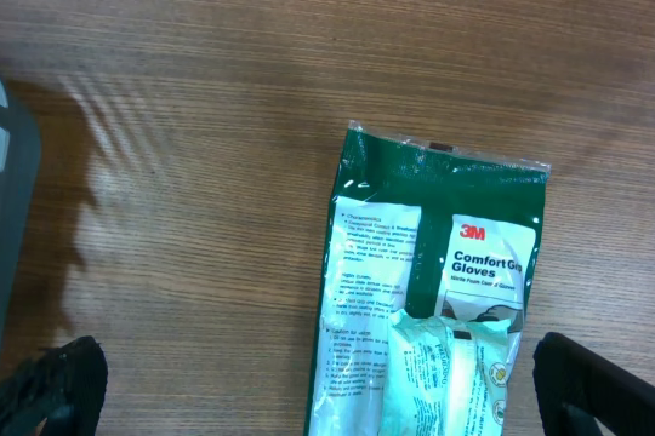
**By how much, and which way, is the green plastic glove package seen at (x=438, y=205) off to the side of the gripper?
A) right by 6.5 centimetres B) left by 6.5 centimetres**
A

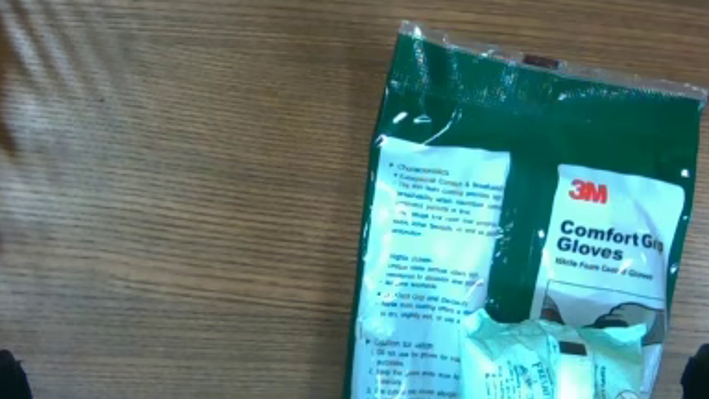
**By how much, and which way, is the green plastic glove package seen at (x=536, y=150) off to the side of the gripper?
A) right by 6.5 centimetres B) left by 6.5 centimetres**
A

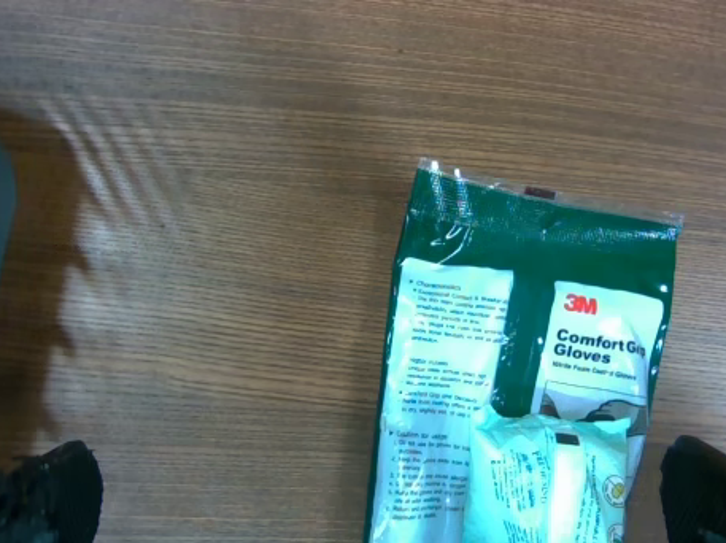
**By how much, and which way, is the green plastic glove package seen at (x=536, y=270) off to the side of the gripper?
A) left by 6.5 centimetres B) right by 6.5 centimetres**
B

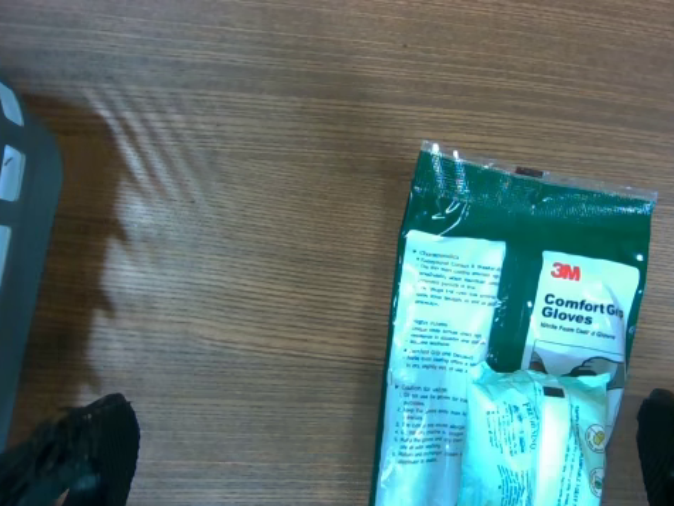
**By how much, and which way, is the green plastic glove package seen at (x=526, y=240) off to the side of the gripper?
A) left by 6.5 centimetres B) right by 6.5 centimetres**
B

